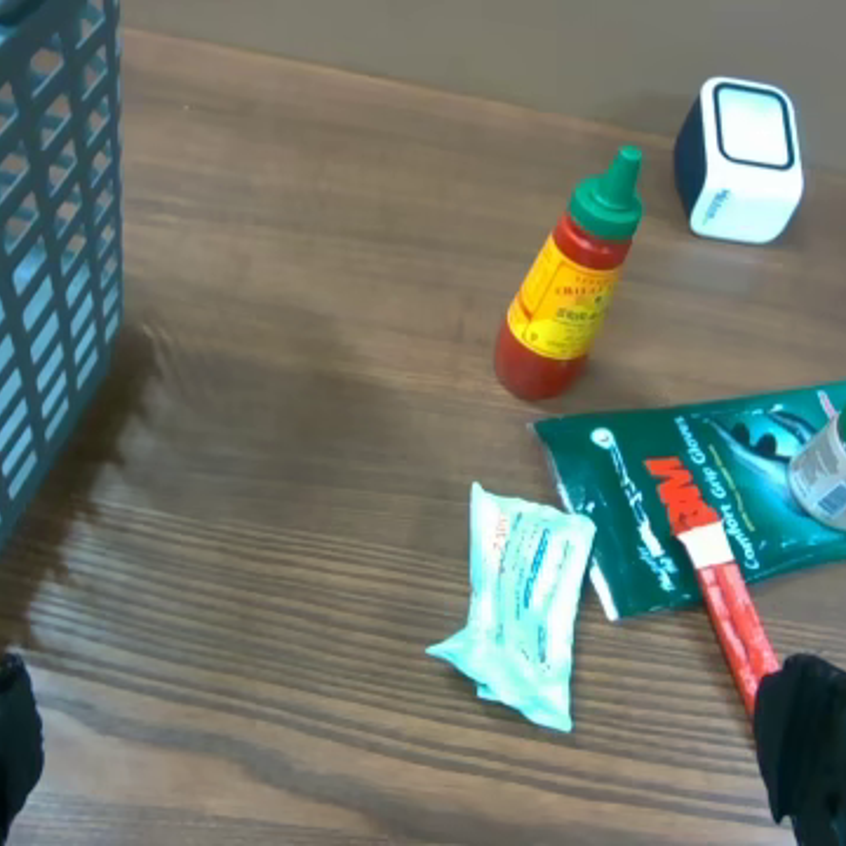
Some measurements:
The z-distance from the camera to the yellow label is 469 millimeters.
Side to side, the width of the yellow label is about 54 millimeters.
